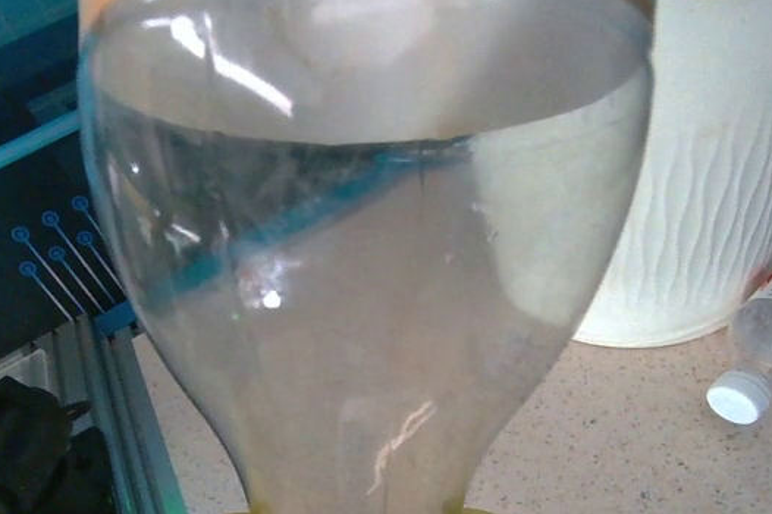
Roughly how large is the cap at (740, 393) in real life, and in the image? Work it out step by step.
True span ≈ 3.2 cm
Edge pixels: (728, 418), (751, 373)
Span in pixels = √((751 − 728)² + (418 − 373)²) = 51 px
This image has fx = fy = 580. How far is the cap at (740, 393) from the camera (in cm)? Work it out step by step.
Distance = focal length × true span ÷ span in pixels = 580 × 3.2 ÷ 51 = 36.4 cm
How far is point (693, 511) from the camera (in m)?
0.354
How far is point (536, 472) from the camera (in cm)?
40.2
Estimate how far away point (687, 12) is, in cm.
26.6
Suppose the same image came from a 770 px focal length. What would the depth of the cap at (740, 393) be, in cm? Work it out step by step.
Distance = focal length × true span ÷ span in pixels = 770 × 3.2 ÷ 51 = 48.3 cm
